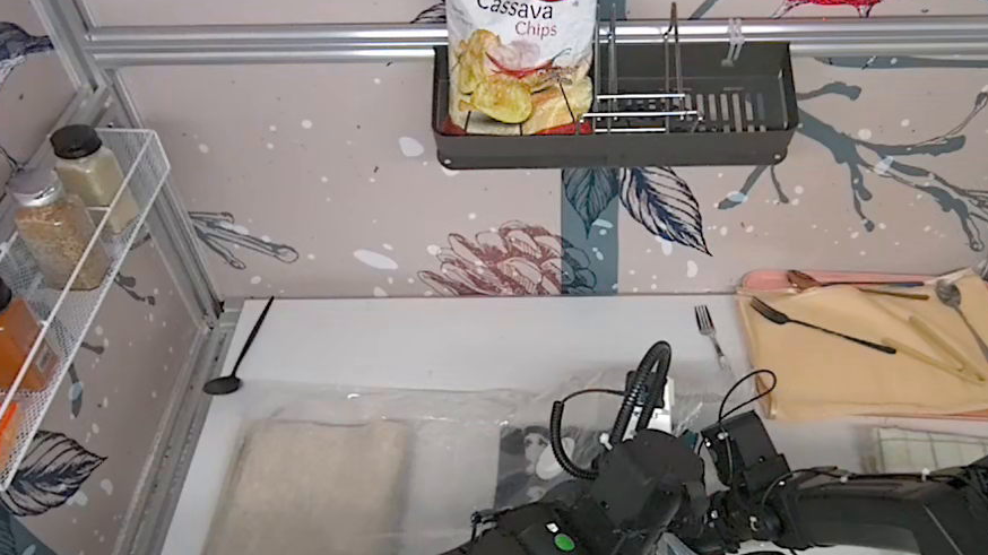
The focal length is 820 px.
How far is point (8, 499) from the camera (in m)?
0.848
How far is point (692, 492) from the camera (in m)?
0.611
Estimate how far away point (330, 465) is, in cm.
100.5
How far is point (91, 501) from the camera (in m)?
0.988
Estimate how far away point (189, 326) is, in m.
1.265
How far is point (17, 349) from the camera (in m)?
0.697
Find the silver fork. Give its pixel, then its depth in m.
(704, 321), 1.205 m
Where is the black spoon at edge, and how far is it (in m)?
(227, 384), 1.141 m
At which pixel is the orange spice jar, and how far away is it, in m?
(1, 339), 0.682 m
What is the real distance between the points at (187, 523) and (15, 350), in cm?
37.6
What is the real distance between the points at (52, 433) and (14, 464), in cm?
27.0
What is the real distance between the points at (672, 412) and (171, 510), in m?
0.669
